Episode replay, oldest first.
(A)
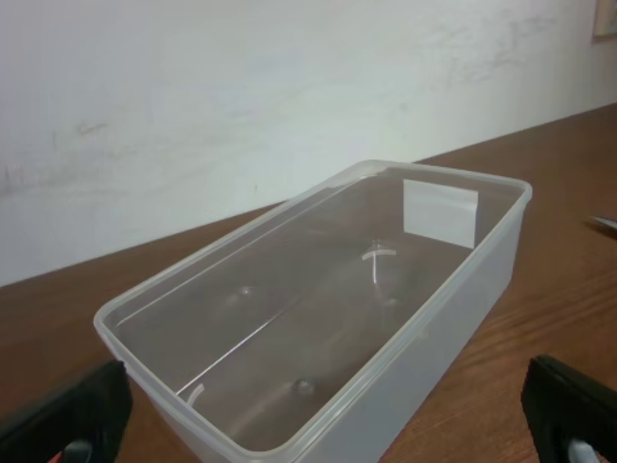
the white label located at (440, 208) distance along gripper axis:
322 mm.
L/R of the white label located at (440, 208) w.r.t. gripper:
Right.
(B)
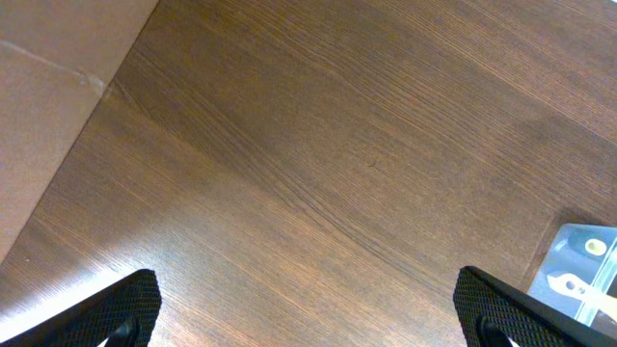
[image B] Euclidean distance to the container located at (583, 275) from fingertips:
440 mm.
